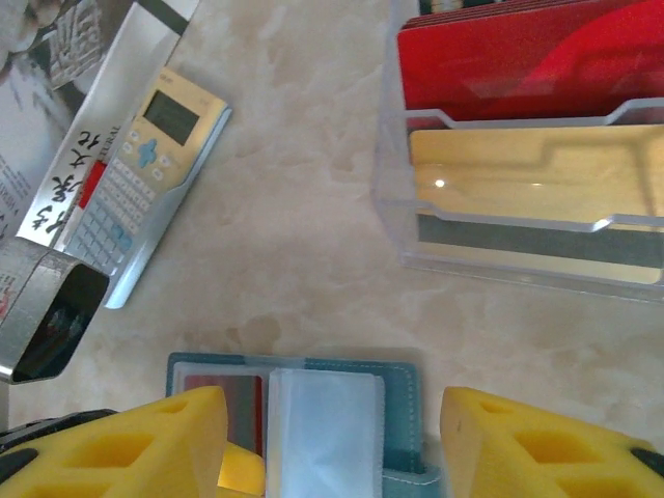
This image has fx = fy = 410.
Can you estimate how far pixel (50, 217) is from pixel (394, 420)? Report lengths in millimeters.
305

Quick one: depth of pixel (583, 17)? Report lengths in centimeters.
11.8

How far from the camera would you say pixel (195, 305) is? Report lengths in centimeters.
25.8

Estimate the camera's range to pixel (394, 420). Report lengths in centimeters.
17.6

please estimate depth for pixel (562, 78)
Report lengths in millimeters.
128

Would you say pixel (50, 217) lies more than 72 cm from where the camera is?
No

